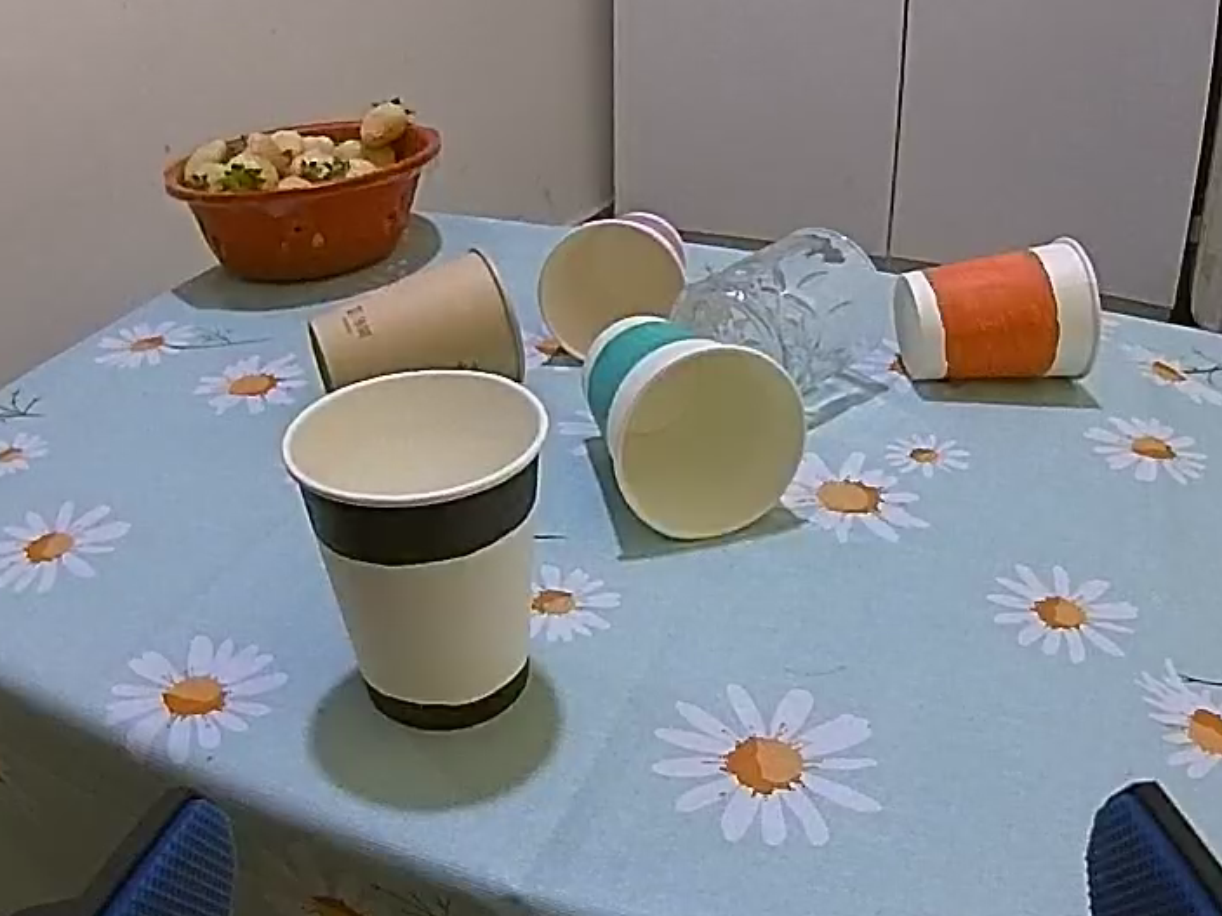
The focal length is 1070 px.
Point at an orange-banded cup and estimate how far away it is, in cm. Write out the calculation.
Pixel: (998, 313)
Edge pixels: (996, 254), (999, 381)
Span in the image = sqrt((999 - 996)**2 + (381 - 254)**2) = 127 px
Actual span ~ 6.3 cm
Distance = focal length * actual span / span in the image = 1070 * 6.3 / 127 = 53.1 cm
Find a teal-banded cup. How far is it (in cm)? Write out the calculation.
Pixel: (694, 431)
Edge pixels: (604, 452), (797, 384)
Span in the image = sqrt((797 - 604)**2 + (452 - 384)**2) = 205 px
Actual span ~ 7.7 cm
Distance = focal length * actual span / span in the image = 1070 * 7.7 / 205 = 40.2 cm
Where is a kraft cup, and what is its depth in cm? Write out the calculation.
Pixel: (416, 327)
Edge pixels: (309, 324), (516, 314)
Span in the image = sqrt((516 - 309)**2 + (324 - 314)**2) = 207 px
Actual span ~ 9.5 cm
Distance = focal length * actual span / span in the image = 1070 * 9.5 / 207 = 49.1 cm
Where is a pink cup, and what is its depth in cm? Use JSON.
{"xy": [611, 284], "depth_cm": 51.8}
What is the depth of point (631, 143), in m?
1.840
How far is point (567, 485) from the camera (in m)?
0.442
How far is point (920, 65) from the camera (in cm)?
159.2
